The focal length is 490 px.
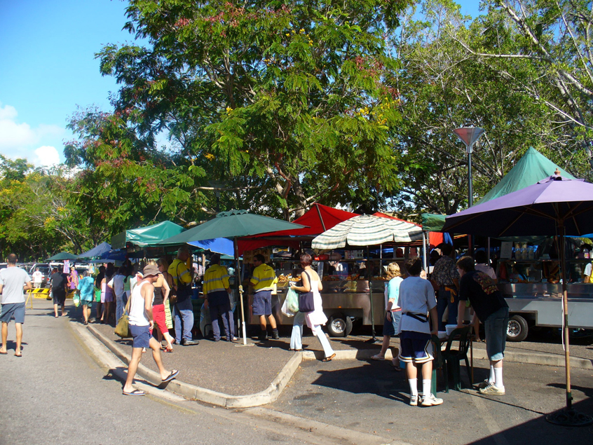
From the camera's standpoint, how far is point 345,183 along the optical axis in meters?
16.2

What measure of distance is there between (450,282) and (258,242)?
688 centimetres

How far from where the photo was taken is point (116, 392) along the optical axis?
6863 mm

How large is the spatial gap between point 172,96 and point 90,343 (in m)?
8.86

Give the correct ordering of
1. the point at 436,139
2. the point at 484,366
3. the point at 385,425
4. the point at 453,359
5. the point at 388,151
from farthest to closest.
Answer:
the point at 436,139, the point at 388,151, the point at 484,366, the point at 453,359, the point at 385,425

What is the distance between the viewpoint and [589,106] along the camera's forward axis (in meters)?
17.3

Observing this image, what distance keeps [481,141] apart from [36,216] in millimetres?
38160

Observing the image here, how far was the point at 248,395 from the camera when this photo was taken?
6.14 meters

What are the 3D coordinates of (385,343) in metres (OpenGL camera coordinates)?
(1.51, -2.05, -8.20)

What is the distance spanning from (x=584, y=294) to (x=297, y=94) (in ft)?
30.5

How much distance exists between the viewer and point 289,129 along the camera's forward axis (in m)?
14.4

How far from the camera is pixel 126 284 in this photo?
12.5 meters

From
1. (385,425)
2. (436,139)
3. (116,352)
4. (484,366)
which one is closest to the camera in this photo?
(385,425)

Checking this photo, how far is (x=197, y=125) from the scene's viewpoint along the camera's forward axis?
17125mm

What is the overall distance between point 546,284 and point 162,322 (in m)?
7.38

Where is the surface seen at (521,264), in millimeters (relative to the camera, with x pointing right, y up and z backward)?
(4920, -921, -10625)

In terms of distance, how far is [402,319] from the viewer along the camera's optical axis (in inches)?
229

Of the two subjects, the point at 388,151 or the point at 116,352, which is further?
the point at 388,151

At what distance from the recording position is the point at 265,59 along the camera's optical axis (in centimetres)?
1561

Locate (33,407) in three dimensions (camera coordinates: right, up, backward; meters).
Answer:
(-3.29, -2.32, -6.07)

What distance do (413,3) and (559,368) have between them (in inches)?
527

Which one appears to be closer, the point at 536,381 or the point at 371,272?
the point at 536,381

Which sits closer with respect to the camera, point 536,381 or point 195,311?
point 536,381
